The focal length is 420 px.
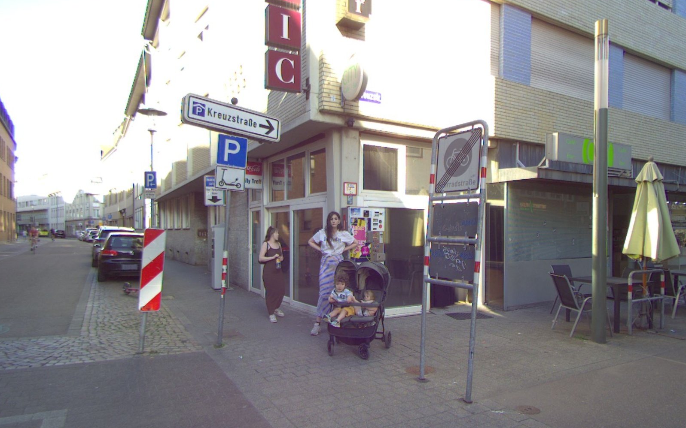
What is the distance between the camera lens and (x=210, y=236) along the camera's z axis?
11.1 metres

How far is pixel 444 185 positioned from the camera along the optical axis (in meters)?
4.40

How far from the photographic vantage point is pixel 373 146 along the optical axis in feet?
24.4

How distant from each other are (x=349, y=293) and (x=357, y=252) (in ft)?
3.74

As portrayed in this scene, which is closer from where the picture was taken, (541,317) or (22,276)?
(541,317)

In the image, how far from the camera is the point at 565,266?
26.5 feet

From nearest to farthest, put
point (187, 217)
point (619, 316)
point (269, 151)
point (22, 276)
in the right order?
1. point (619, 316)
2. point (269, 151)
3. point (22, 276)
4. point (187, 217)

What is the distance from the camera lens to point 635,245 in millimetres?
6744

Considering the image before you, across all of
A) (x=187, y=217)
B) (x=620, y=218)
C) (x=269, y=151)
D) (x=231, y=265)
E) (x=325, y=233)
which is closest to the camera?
(x=325, y=233)

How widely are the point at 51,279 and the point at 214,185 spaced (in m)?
9.35

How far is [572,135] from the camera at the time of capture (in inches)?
323

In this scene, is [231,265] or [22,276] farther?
[22,276]

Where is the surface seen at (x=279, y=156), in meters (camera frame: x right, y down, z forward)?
(-1.40, -1.22, 9.36)

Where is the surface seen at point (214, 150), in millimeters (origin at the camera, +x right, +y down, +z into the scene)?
(-1764, -831, 5851)

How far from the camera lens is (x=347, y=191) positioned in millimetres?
6879

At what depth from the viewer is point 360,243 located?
667 cm

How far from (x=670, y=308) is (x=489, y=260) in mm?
3502

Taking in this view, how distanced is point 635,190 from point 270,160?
708cm

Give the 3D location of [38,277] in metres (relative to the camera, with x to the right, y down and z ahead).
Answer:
(-9.06, 1.81, 12.52)

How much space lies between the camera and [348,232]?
6.56 m

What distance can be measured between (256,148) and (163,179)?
14381 millimetres

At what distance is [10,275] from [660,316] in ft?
54.7

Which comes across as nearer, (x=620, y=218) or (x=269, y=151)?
(x=620, y=218)
